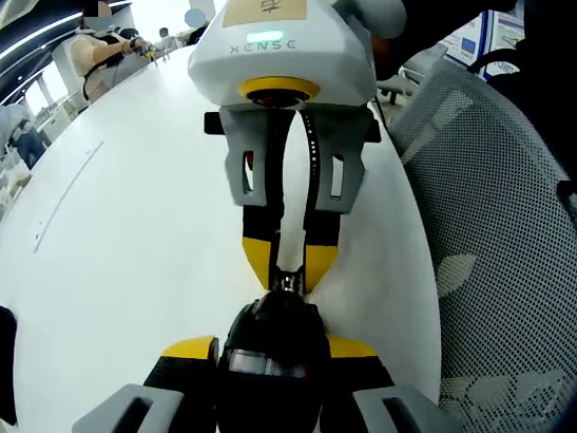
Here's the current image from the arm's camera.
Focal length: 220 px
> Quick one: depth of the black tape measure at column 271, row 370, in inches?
2.6 inches.
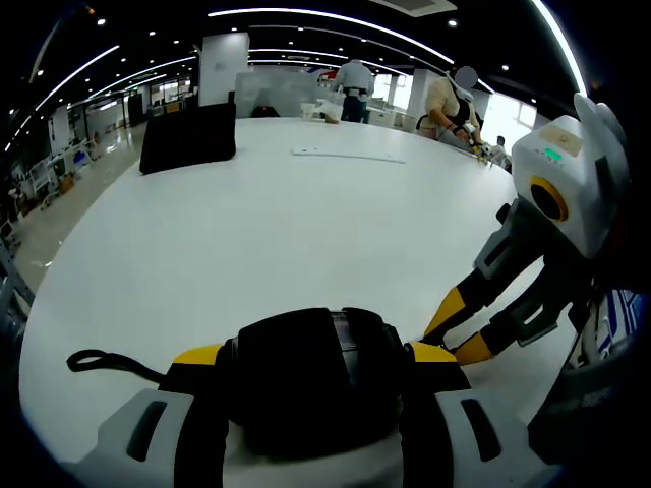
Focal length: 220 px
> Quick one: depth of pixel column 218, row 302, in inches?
6.6 inches.
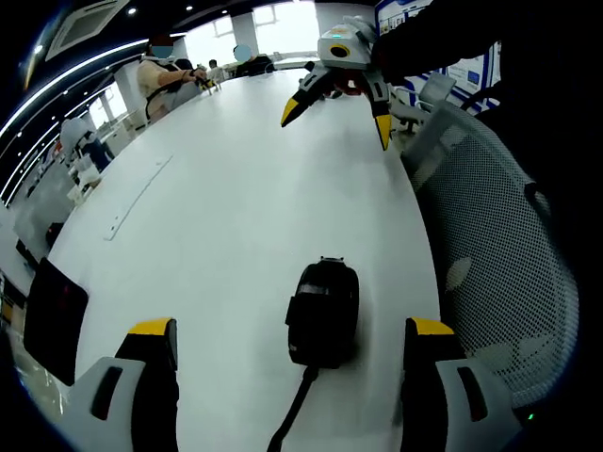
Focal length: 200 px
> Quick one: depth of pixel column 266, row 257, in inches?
9.6 inches.
